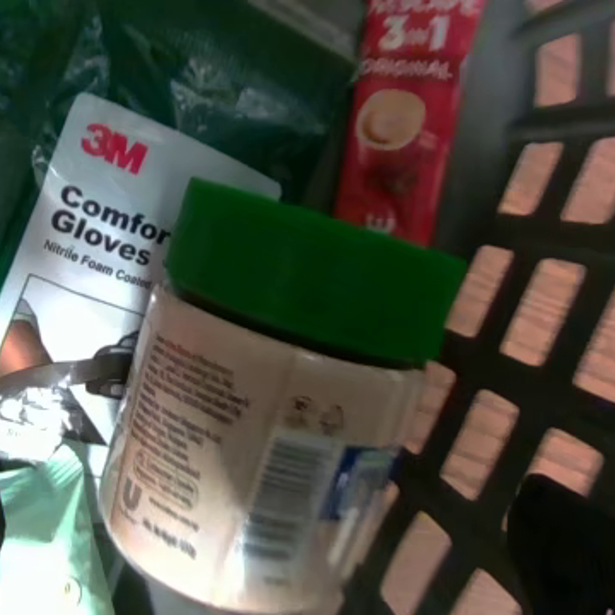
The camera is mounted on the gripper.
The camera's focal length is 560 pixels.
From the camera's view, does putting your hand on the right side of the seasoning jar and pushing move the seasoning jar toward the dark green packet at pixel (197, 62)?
Yes.
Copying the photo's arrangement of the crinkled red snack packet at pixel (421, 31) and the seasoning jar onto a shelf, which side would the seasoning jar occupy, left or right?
Left.
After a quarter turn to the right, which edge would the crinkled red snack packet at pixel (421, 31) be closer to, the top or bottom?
Bottom.
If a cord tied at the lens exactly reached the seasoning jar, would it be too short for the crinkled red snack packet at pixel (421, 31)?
Yes.
